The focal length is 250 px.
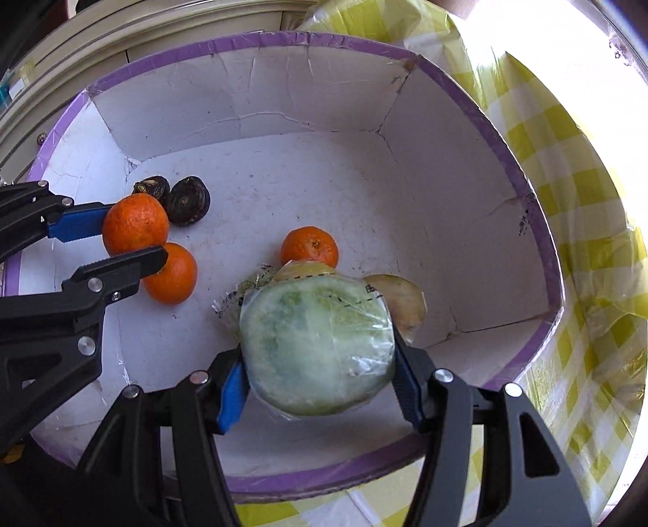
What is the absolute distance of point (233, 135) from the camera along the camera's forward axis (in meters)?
0.221

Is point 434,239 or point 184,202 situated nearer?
point 184,202

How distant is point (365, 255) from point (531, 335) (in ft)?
0.481

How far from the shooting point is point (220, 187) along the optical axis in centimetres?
20.8

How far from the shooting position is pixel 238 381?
0.274 ft

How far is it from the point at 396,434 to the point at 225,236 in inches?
7.24

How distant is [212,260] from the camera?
0.615 feet

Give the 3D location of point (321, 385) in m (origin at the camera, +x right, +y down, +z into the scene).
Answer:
(0.000, 0.043, 0.084)

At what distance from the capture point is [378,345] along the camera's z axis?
0.092 metres

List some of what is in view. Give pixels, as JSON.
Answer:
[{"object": "film-wrapped pale green fruit", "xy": [316, 345]}]

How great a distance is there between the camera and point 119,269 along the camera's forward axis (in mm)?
84

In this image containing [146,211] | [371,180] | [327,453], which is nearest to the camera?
[327,453]

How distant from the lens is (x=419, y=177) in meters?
0.226

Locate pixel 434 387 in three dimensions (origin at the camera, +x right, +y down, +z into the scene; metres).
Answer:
(0.038, 0.041, 0.072)

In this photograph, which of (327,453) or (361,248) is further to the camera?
(361,248)

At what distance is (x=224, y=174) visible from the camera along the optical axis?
21.3 cm

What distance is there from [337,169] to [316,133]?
55mm

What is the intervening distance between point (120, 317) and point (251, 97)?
0.226 metres
